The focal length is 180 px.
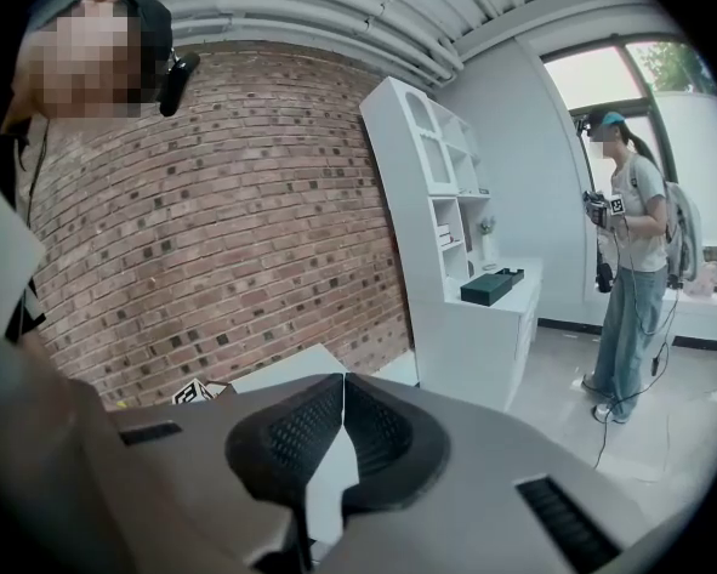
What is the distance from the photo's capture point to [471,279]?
1.06m

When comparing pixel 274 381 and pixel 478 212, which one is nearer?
pixel 274 381

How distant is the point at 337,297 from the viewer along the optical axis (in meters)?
0.88

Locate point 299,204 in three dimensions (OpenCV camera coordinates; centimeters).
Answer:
(-26.1, -36.7, 74.7)

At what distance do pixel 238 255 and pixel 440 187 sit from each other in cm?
95.7

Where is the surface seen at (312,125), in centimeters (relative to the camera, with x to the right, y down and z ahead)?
(-22.4, -82.7, 73.7)

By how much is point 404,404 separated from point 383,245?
1.01 metres

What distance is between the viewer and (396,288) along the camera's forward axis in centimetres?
110.1

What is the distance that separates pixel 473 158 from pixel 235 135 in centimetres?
166.3

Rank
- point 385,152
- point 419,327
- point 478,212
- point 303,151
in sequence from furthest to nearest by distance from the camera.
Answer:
point 478,212 > point 419,327 > point 385,152 > point 303,151

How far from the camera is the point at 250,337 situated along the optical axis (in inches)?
26.32

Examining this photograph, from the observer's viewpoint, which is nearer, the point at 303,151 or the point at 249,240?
the point at 249,240

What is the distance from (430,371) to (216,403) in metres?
1.29

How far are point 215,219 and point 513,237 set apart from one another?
77.47 inches

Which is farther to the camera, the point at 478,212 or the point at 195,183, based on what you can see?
the point at 478,212

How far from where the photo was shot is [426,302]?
0.97 metres

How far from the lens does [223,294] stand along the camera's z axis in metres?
0.60

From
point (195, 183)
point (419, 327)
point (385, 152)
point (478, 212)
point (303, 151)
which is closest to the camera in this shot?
point (195, 183)

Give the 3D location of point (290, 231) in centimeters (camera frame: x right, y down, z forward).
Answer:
(-29.0, -24.0, 73.7)

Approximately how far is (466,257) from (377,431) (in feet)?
3.67

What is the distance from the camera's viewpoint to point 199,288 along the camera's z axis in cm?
55.2

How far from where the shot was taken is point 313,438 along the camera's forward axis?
0.07 metres

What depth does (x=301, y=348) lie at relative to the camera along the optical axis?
0.80 metres
